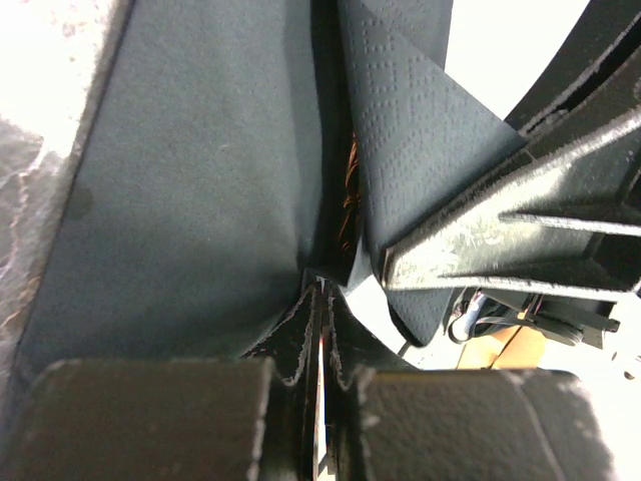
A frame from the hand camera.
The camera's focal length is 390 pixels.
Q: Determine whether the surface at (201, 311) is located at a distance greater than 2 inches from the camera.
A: yes
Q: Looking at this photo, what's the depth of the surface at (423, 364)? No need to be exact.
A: 17 inches
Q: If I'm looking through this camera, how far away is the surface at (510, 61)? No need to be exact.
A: 10 inches
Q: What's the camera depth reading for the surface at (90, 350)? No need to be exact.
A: 3 inches
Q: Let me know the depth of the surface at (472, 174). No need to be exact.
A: 4 inches
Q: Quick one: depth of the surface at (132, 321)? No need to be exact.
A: 3 inches
